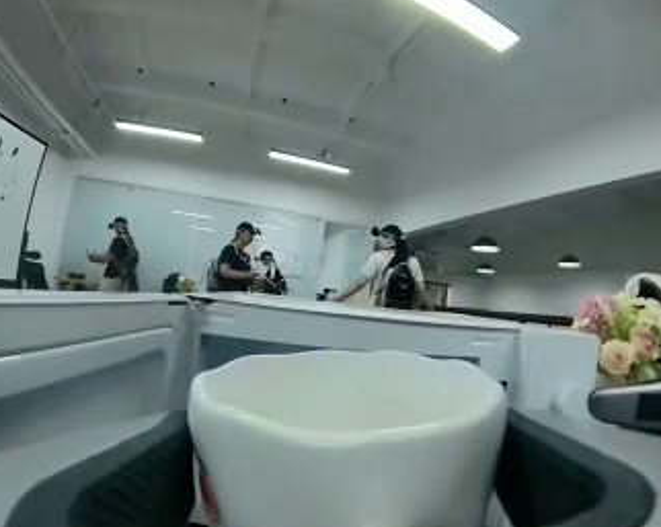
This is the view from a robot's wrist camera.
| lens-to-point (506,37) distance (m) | 1.65 |
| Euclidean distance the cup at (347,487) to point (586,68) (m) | 3.83 |
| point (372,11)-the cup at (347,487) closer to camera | cup at (347,487) |
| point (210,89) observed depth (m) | 4.24 |
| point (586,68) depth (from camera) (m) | 2.19 |
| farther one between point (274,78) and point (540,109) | point (274,78) |
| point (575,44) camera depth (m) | 2.20 |
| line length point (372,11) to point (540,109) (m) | 2.07 |
